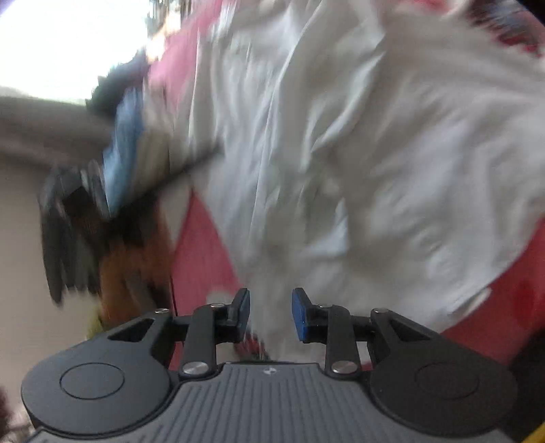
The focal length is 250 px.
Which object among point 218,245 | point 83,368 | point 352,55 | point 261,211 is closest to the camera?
point 83,368

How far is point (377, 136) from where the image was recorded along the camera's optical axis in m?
0.216

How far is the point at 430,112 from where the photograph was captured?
0.182 metres

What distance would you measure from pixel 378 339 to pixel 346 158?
0.202 metres

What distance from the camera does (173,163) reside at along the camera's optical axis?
1.542 ft

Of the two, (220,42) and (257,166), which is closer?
(257,166)

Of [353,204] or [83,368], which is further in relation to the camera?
[353,204]

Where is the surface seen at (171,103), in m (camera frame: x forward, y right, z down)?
(0.508, -0.241, -0.311)

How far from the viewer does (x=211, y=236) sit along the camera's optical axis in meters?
0.391

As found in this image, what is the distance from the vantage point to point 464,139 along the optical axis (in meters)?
0.165

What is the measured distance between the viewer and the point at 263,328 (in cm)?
32.3

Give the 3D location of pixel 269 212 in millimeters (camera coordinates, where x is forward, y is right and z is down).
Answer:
(310, -5, -28)

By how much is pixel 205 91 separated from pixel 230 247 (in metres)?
0.289

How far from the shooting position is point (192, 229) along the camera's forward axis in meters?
0.423

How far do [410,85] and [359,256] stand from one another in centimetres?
18.1

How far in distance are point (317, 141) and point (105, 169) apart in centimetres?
56.3

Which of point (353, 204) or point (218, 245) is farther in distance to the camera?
point (218, 245)

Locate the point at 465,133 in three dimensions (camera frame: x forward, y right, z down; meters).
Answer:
(0.164, 0.169, -0.089)

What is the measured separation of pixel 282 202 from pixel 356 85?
0.159m

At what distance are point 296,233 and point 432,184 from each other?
0.512 ft

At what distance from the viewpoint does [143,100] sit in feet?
1.594

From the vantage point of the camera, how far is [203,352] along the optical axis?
2.49 inches

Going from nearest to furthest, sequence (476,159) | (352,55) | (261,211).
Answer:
1. (476,159)
2. (352,55)
3. (261,211)
